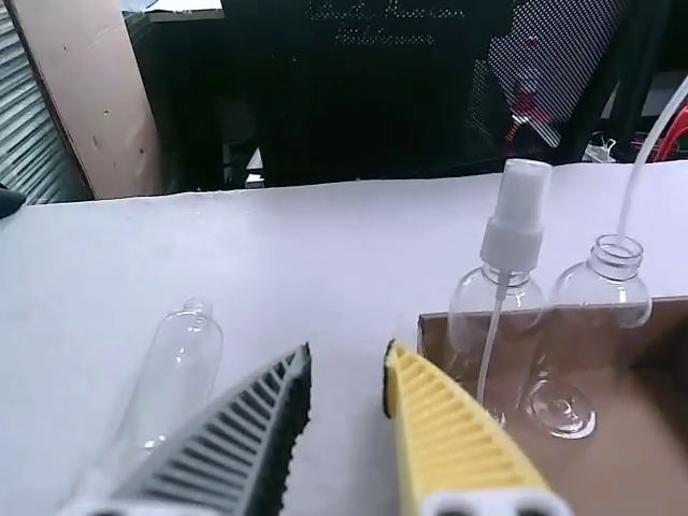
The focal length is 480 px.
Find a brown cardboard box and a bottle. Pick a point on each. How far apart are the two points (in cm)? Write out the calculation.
Brown cardboard box: at (627, 470), depth ≈ 24.2 cm
Bottle: at (484, 338), depth ≈ 21.6 cm
Gap across the image ≈ 10.5 cm
Depth gap = 24.2 - 21.6 = 2.6 cm
Total distance = √(gap across the image² + depth gap²) = √(10.5² + 2.6²) = 10.8 cm
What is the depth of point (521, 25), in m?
0.516
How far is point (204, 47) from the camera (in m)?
1.554
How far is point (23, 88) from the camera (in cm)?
81.4
